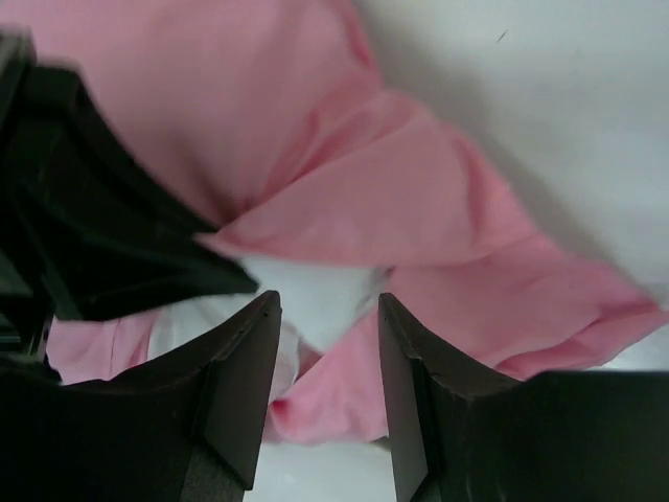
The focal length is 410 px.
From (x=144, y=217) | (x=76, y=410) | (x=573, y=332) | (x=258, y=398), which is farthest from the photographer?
(x=573, y=332)

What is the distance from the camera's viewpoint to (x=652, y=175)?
9.80 inches

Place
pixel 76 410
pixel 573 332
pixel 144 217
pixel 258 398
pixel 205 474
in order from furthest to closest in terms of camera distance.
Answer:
pixel 573 332
pixel 144 217
pixel 258 398
pixel 205 474
pixel 76 410

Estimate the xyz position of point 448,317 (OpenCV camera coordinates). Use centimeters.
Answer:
(5.6, 3.7, 21.8)

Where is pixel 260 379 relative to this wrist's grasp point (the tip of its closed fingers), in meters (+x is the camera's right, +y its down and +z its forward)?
(-0.018, 0.018, -0.032)

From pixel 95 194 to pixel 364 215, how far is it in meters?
0.114

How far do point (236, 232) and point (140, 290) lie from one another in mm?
50

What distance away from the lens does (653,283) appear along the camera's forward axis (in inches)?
10.28

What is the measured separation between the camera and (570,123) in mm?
263

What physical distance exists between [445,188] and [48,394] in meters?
0.201

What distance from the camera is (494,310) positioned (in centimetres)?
22.9

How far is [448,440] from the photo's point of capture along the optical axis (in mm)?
54

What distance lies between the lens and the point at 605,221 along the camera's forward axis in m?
0.265

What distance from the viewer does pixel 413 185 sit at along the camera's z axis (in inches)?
8.38

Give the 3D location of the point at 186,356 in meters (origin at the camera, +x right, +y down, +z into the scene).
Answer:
(-0.033, 0.023, 0.086)

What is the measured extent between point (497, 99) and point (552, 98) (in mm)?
34

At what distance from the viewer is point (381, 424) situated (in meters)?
0.204

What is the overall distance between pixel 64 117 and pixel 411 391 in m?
0.134

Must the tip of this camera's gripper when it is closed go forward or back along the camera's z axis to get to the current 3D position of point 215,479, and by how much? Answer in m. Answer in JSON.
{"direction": "back", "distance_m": 0.070}

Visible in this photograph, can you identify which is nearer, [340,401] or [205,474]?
[205,474]

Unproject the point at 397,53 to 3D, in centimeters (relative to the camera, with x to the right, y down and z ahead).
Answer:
(4.0, -14.4, 30.2)

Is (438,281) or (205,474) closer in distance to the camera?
(205,474)

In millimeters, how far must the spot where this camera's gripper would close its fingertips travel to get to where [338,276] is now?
51

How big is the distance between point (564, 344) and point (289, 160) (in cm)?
19.6

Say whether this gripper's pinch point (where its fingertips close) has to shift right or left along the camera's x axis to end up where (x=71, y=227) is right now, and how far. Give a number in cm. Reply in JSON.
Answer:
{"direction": "left", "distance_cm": 8.1}

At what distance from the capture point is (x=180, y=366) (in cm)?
7.9
